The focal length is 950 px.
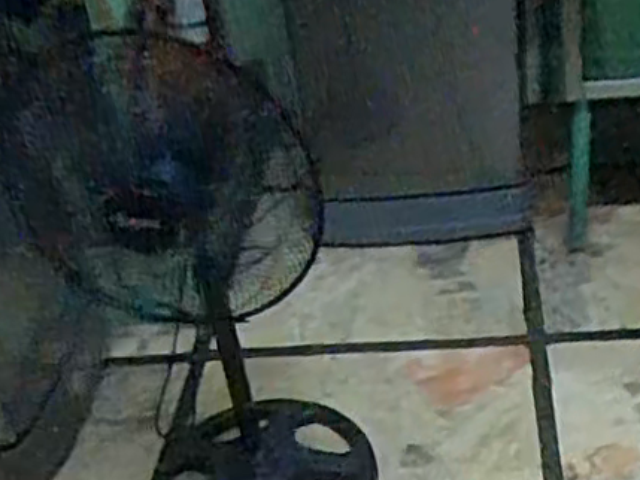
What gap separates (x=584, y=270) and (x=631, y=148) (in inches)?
11.99

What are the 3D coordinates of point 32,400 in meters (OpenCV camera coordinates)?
(-0.553, 0.311, 1.873)

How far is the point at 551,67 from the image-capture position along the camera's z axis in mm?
1987

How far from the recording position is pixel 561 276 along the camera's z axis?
2.066m

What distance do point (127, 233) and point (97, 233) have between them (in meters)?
0.039

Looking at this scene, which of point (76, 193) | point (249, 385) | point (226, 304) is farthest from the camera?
point (249, 385)

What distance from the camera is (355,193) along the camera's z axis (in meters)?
2.117

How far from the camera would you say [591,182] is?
214.8cm

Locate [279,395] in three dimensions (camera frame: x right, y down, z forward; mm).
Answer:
(-79, 307, 1862)

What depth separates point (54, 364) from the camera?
1.951 m

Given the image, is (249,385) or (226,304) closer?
(226,304)

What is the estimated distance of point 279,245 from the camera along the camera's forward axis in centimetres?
142.4

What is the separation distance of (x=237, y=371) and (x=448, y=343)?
1.429 ft

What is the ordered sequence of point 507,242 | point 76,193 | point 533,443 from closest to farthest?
1. point 76,193
2. point 533,443
3. point 507,242

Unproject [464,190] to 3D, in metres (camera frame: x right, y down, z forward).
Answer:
(0.330, -0.114, 2.144)

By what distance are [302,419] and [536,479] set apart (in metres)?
0.462

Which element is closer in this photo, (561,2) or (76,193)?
(76,193)

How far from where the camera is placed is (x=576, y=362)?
5.964ft

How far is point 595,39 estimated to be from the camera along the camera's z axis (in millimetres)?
1811

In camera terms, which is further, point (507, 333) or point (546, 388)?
point (507, 333)

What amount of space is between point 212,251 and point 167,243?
0.083 meters

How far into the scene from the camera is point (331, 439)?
1730 mm

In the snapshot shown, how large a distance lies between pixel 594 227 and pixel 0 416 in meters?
1.322
